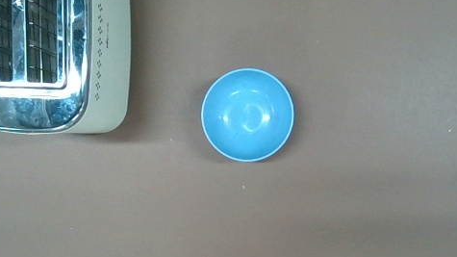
Query: Relative to the toaster, is steering to the left a move toward or away from it?
Result: toward
Query: Looking at this photo directly, which side of the picture is the toaster on, right or left?
Result: left
